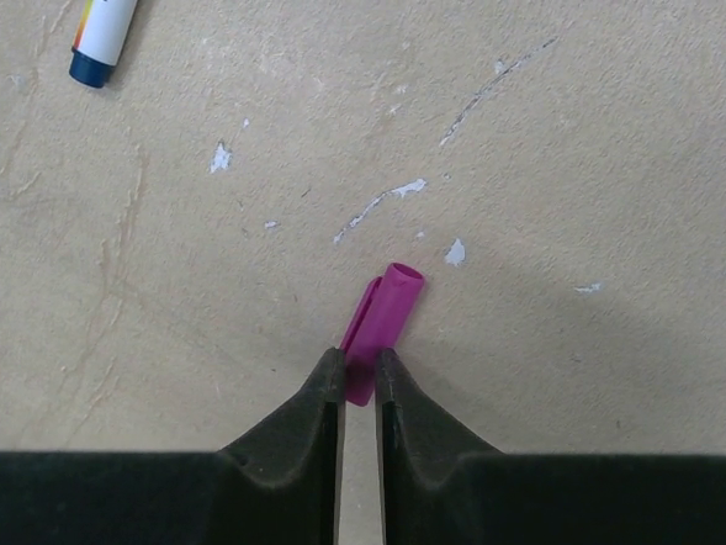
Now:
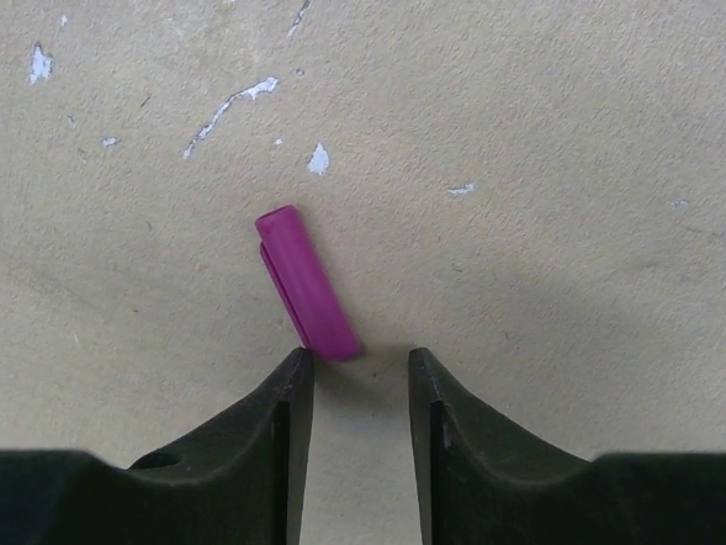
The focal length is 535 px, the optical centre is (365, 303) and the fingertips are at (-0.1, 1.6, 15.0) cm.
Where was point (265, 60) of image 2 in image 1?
[416, 164]
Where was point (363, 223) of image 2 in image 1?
[490, 311]
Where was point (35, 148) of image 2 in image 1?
[206, 226]
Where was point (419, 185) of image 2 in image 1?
[547, 282]
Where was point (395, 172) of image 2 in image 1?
[525, 268]
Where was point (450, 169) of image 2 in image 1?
[578, 269]
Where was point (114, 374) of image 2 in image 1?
[246, 422]
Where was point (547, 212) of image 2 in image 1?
[669, 315]
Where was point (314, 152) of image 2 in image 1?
[453, 246]
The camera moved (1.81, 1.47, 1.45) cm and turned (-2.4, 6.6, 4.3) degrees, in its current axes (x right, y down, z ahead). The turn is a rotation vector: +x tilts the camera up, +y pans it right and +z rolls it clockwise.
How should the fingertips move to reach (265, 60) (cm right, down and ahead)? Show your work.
In image 1: (416, 164)
Lens distortion: small
Without the rotation = (416, 164) rotated by (2.4, -6.6, -4.3) degrees = (343, 139)
Shift in y = 139 − 60 = 79 px
Pixels from centre = 139 − 303 = -164 px
Depth = (focal length × move down − pixels from centre × move ahead) ÷ shift = (535 × 1.47 − (-164) × 1.45) ÷ 79 = (786.45 − (-237.8)) ÷ 79 = 1024.25 ÷ 79 = 13.0 cm
Right of the camera = (x − centre x) × depth ÷ focal length = (265 − 365) × 13.0 ÷ 535 = -2.4 cm
Down from the camera = (y − centre y) × depth ÷ focal length = (60 − 303) × 13.0 ÷ 535 = -5.9 cm
Offset = (right, down, depth) − fingertips = (-2.4, -5.9, 13.0) − (-0.1, 1.6, 15.0) = (-2.3, -7.5, -2.0) cm
Is that point where the fingertips would close? no
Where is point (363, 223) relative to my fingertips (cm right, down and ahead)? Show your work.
In image 1: (490, 311)
Lens distortion: small
Without the rotation = (490, 311) rotated by (2.4, -6.6, -4.3) degrees = (426, 282)
Shift in x = 426 − 363 = 63 px
Pixels from centre = 426 − 365 = 61 px
Depth = (focal length × move right − pixels from centre × move ahead) ÷ shift = (535 × 1.81 − 61 × 1.45) ÷ 63 = (968.35 − 88.45) ÷ 63 = 879.9 ÷ 63 = 14.0 cm
Right of the camera = (x − centre x) × depth ÷ focal length = (363 − 365) × 14.0 ÷ 535 = -0.1 cm
Down from the camera = (y − centre y) × depth ÷ focal length = (223 − 303) × 14.0 ÷ 535 = -2.1 cm
Offset = (right, down, depth) − fingertips = (-0.1, -2.1, 14.0) − (-0.1, 1.6, 15.0) = (0.0, -3.7, -1.0) cm
Is that point where the fingertips would close? no
